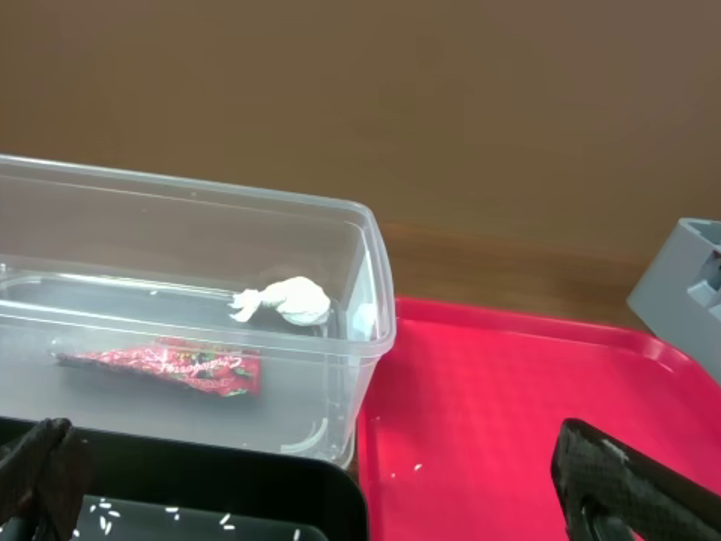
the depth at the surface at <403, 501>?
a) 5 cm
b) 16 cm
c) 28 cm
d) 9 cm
c) 28 cm
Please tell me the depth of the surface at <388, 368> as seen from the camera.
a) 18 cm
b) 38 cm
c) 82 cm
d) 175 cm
b) 38 cm
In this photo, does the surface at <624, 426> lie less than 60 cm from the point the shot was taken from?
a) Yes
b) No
a) Yes
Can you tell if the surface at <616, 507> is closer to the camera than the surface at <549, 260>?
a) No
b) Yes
b) Yes
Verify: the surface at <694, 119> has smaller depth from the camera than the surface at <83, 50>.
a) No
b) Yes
a) No
